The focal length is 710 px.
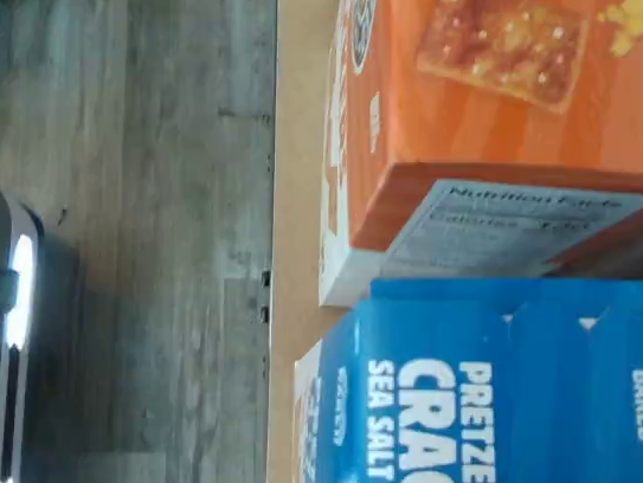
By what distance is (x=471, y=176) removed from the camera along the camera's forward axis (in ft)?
0.491

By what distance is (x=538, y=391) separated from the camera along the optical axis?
0.130 m

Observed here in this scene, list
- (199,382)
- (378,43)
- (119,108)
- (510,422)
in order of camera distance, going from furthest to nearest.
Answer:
(119,108) > (199,382) > (378,43) > (510,422)

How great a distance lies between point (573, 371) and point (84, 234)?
1007 millimetres

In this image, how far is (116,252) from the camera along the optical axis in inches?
41.60

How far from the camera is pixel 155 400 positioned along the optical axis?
3.323ft

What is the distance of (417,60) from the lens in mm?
149

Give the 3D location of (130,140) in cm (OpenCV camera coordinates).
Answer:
(-28.9, -15.4, 109.9)

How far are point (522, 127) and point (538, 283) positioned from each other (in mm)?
32

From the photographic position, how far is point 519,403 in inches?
5.10

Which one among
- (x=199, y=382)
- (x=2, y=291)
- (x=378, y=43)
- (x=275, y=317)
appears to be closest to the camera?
(x=378, y=43)

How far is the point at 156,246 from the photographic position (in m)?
1.064

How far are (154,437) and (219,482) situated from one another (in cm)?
10.9

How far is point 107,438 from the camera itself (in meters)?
0.996

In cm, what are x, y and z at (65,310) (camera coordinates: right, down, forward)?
(-36.2, 9.8, 103.2)

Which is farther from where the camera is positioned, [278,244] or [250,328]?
[250,328]

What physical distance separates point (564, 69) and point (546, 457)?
7.8cm

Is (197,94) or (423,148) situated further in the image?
(197,94)

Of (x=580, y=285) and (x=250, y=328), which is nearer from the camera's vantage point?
(x=580, y=285)

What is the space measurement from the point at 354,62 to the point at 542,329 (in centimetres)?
10.9

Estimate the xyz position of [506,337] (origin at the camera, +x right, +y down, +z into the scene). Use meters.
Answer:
(0.034, 0.018, 0.132)

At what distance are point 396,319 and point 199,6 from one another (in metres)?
1.121

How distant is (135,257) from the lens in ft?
3.470
